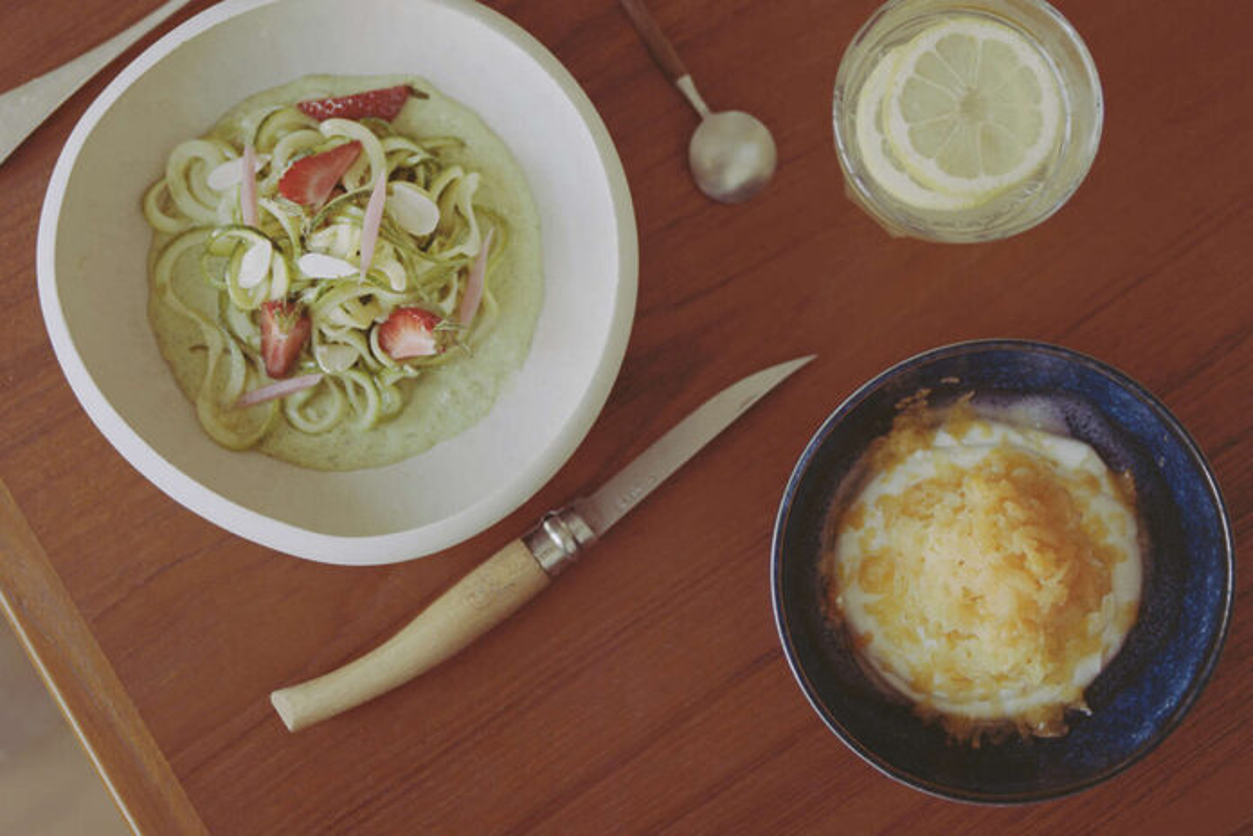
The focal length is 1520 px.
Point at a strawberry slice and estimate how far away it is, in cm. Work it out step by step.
Location: (359, 105)
Edge pixels: (297, 107), (407, 98)
Size in pixels = √((407 - 297)² + (107 - 98)²) = 110 px
True size ≈ 3.8 cm
Distance = focal length × true size / size in pixels = 1520 × 3.8 / 110 = 52.5 cm
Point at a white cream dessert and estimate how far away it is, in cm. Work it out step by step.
Location: (985, 570)
Edge pixels: (899, 418), (1064, 732)
Size in pixels = √((1064 - 899)² + (732 - 418)²) = 355 px
True size ≈ 11.9 cm
Distance = focal length × true size / size in pixels = 1520 × 11.9 / 355 = 51.0 cm
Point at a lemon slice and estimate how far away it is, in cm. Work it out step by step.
Location: (973, 109)
Edge pixels: (928, 29), (1014, 184)
Size in pixels = √((1014 - 928)² + (184 - 29)²) = 177 px
True size ≈ 6.1 cm
Distance = focal length × true size / size in pixels = 1520 × 6.1 / 177 = 52.4 cm
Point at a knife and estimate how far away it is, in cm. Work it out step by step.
Location: (519, 566)
Edge pixels: (292, 728), (811, 355)
Size in pixels = √((811 - 292)² + (728 - 355)²) = 639 px
True size ≈ 21.6 cm
Distance = focal length × true size / size in pixels = 1520 × 21.6 / 639 = 51.4 cm
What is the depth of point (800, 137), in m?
0.528
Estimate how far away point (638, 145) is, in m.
0.528
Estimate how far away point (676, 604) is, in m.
0.529
